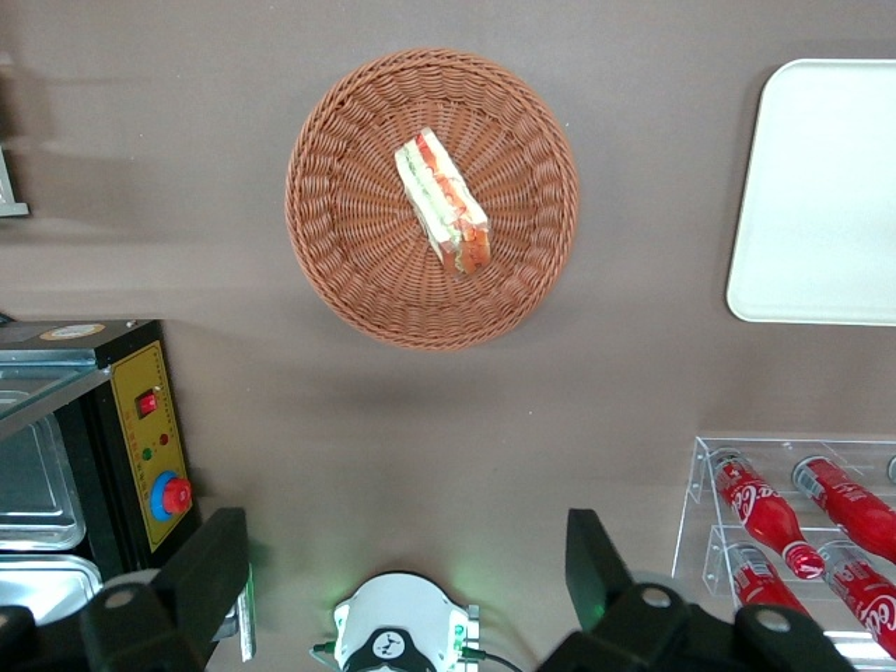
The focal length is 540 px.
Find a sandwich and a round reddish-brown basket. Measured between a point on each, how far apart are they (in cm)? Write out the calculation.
Sandwich: at (444, 200), depth ≈ 48.6 cm
Round reddish-brown basket: at (352, 210), depth ≈ 59.0 cm
Difference in the image plane ≈ 10.3 cm
Depth difference = 59.0 − 48.6 = 10.4 cm
Total distance = √(difference in the image plane² + depth difference²) = √(10.3² + 10.4²) = 14.6 cm
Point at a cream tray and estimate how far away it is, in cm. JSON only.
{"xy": [825, 196], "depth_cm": 56.9}
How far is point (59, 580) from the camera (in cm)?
64.2
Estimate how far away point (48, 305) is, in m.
0.649
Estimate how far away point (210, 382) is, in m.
0.670
